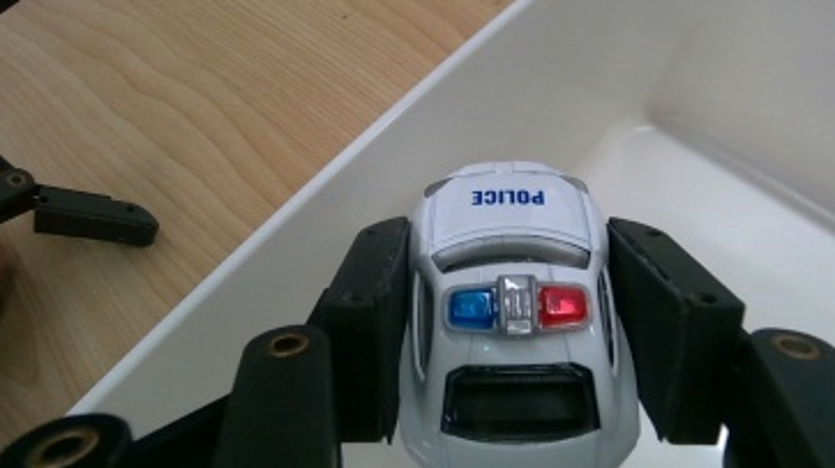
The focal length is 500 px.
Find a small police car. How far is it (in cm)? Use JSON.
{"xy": [517, 416], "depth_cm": 7.7}
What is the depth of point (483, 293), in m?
0.082
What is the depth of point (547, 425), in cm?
7.6
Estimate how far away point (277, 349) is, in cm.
6.8
